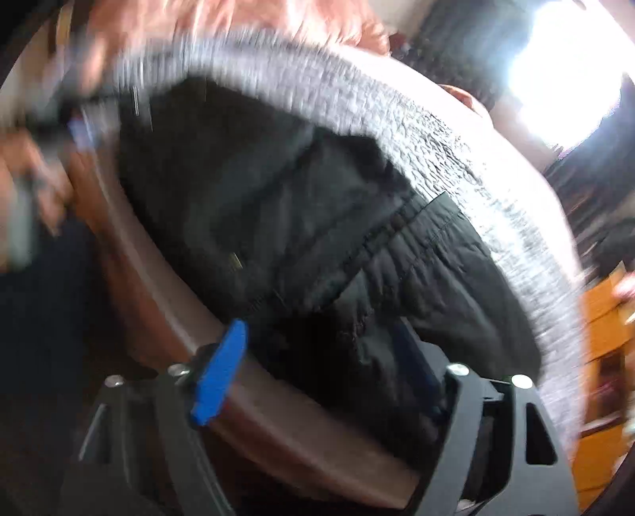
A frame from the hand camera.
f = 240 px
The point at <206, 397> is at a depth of 0.06 meters.
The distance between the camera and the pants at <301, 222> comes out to 0.19 meters.
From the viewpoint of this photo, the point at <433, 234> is 0.21 meters away.
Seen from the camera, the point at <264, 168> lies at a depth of 0.20 meters.
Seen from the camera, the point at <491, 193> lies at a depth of 0.37 meters.
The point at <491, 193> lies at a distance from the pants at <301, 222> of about 0.41 meters.
